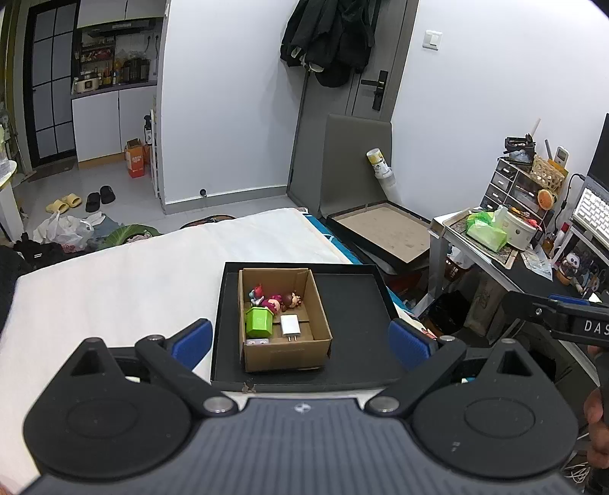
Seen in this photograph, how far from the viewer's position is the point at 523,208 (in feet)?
2.17

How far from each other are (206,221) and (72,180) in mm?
1612

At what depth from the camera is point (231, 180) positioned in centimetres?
185.9

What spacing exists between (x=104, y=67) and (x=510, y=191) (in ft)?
11.09

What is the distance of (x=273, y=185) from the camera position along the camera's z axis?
2.08 metres

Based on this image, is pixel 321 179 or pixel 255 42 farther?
pixel 255 42

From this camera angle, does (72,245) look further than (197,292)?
Yes

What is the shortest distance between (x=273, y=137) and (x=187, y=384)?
195.5 cm

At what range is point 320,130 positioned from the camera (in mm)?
1651

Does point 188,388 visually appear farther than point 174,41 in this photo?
No

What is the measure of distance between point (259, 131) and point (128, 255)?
1330 mm

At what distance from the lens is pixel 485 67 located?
715 millimetres

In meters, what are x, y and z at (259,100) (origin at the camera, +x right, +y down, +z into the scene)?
(-0.269, -0.978, 1.591)

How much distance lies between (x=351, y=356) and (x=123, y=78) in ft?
10.22

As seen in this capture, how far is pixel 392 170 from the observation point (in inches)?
49.97

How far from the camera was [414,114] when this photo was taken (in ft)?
3.51

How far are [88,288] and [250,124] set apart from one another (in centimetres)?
144.8

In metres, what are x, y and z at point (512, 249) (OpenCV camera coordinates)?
(0.547, -0.013, 0.588)

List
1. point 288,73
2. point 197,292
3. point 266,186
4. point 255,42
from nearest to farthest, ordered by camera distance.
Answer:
1. point 197,292
2. point 255,42
3. point 288,73
4. point 266,186

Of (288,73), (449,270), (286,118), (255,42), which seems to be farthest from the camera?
(286,118)

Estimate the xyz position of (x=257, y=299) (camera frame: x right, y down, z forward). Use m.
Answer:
(-0.097, 0.098, 0.609)

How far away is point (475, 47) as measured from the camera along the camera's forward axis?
0.70 meters

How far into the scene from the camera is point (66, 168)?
2.08 meters
